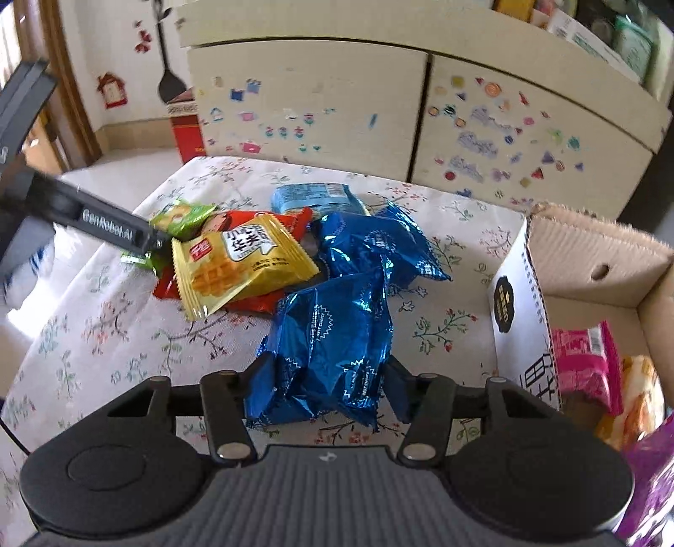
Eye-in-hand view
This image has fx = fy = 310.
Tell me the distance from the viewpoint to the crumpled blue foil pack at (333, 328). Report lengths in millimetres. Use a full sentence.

From the lens, the crumpled blue foil pack at (333, 328) is about 131 millimetres away.

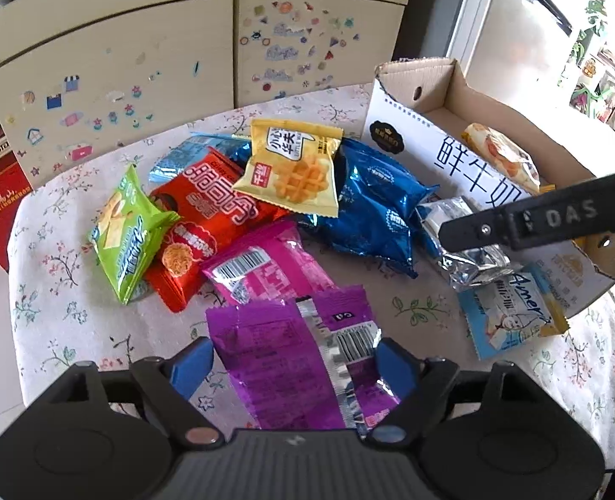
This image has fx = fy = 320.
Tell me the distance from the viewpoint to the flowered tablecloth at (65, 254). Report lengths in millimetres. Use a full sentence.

From the lens, the flowered tablecloth at (65, 254) is about 202 millimetres away.

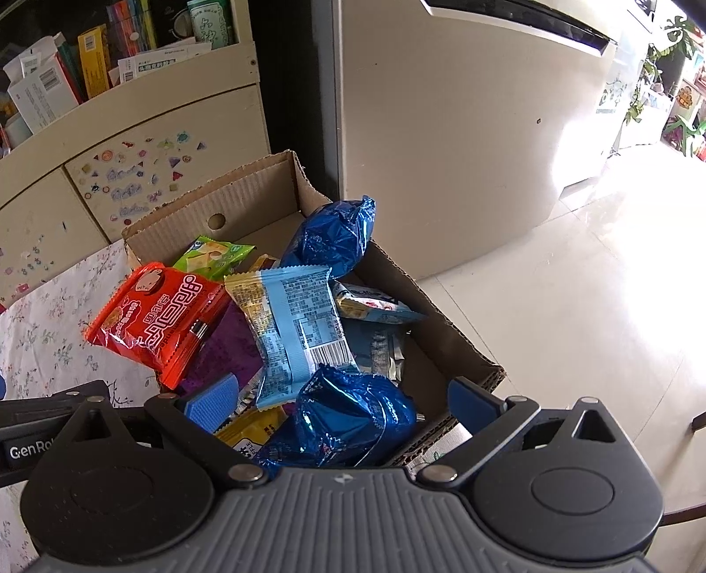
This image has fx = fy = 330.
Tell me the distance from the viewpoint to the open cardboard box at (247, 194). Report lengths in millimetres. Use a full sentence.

From the lens, the open cardboard box at (247, 194) is about 315 millimetres away.

